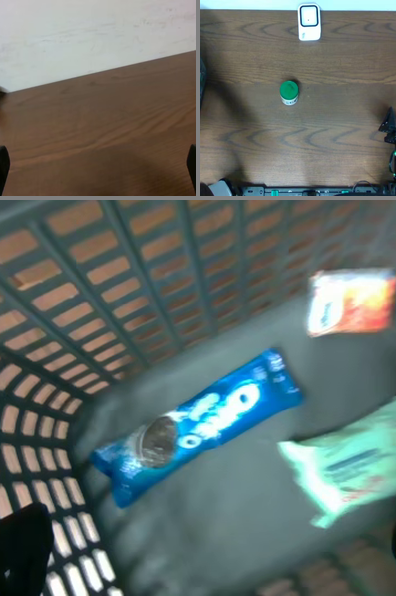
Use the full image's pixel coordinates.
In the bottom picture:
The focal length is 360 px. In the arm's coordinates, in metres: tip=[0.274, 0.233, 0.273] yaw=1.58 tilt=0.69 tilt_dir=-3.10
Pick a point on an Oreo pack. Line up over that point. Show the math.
Oreo pack: at (196, 424)
Spot straight below the gripper: (226, 493)
Error right in the image ≈ -0.027 m
Error up in the image ≈ 0.063 m
Image right, in the arm's axes = (cos(yaw), sin(yaw)) = (cos(1.58), sin(1.58)) = (-0.009, 1.000)
Image up, in the arm's axes = (-sin(yaw), cos(yaw)) = (-1.000, -0.009)
Move = error right · image right + error up · image up = -0.027 · (-0.009, 1.000) + 0.063 · (-1.000, -0.009) = (-0.063, -0.028) m
Target = tip + move = (0.274, 0.233) + (-0.063, -0.028) = (0.211, 0.205) m
Length of the move = √((-0.063)² + (-0.028)²) = 0.069 m
Lined up before the move (within 0.02 m)? 0.069 ≥ 0.02, so no
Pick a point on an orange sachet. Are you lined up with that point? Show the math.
Orange sachet: at (353, 302)
Spot straight below the gripper: (226, 493)
Error right in the image ≈ 0.123 m
Error up in the image ≈ 0.179 m
Image right, in the arm's axes = (cos(yaw), sin(yaw)) = (cos(1.58), sin(1.58)) = (-0.009, 1.000)
Image up, in the arm's axes = (-sin(yaw), cos(yaw)) = (-1.000, -0.009)
Move = error right · image right + error up · image up = 0.123 · (-0.009, 1.000) + 0.179 · (-1.000, -0.009) = (-0.180, 0.121) m
Target = tip + move = (0.274, 0.233) + (-0.180, 0.121) = (0.094, 0.354) m
Length of the move = √((-0.180)² + 0.121²) = 0.217 m
Lined up (within 0.02 m)? 0.217 ≥ 0.02, so no
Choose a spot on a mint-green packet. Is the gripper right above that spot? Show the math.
Mint-green packet: at (363, 469)
Spot straight below the gripper: (226, 493)
Error right in the image ≈ 0.122 m
Error up in the image ≈ 0.022 m
Image right, in the arm's axes = (cos(yaw), sin(yaw)) = (cos(1.58), sin(1.58)) = (-0.009, 1.000)
Image up, in the arm's axes = (-sin(yaw), cos(yaw)) = (-1.000, -0.009)
Move = error right · image right + error up · image up = 0.122 · (-0.009, 1.000) + 0.022 · (-1.000, -0.009) = (-0.023, 0.122) m
Target = tip + move = (0.274, 0.233) + (-0.023, 0.122) = (0.251, 0.355) m
Length of the move = √((-0.023)² + 0.122²) = 0.124 m
Lined up (within 0.02 m)? 0.124 ≥ 0.02, so no
